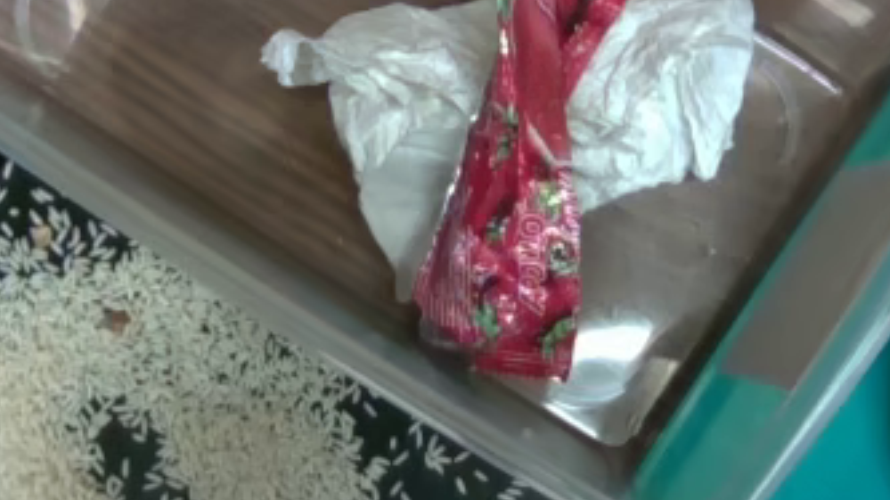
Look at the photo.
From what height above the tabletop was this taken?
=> The lens's height over the tabletop is 321 millimetres.
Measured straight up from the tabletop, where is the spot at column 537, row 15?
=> The spot at column 537, row 15 is 59 millimetres above the tabletop.
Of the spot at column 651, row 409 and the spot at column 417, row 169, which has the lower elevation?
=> The one that's lower is the spot at column 651, row 409.
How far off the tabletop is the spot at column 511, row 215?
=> The spot at column 511, row 215 is 57 millimetres above the tabletop.
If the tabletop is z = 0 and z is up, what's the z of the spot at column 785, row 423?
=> Measured up from the tabletop, the spot at column 785, row 423 is at 95 millimetres.
